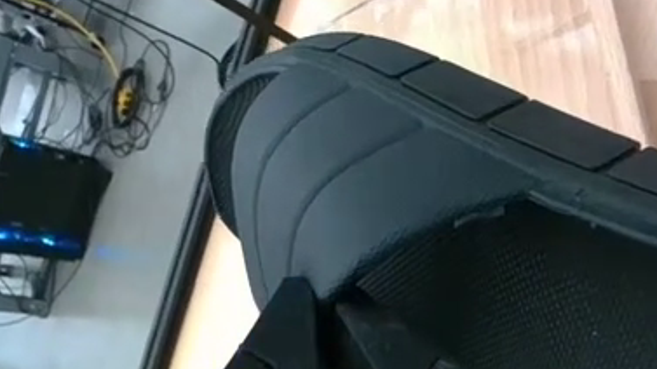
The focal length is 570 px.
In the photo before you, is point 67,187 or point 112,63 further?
point 112,63

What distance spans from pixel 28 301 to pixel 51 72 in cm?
111.7

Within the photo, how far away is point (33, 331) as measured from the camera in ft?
8.746

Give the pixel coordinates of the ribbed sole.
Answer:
(443, 232)

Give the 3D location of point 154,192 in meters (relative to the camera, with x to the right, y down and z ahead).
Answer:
(-0.700, 0.032, 2.197)

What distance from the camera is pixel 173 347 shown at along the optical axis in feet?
1.669

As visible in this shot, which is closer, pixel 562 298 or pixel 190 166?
pixel 562 298

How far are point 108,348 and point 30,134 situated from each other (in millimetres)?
1132

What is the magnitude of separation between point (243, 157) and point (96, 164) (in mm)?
2504

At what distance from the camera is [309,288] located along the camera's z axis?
0.100 metres

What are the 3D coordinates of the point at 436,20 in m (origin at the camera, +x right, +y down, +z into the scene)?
(0.063, -0.098, 0.348)

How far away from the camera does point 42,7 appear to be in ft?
8.560

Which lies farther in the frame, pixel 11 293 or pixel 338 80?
pixel 11 293

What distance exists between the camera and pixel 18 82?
2.587 metres

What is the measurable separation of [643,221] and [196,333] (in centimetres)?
45.4

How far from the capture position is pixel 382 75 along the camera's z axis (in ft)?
0.417

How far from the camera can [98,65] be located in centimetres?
270.7

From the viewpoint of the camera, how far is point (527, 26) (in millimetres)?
308
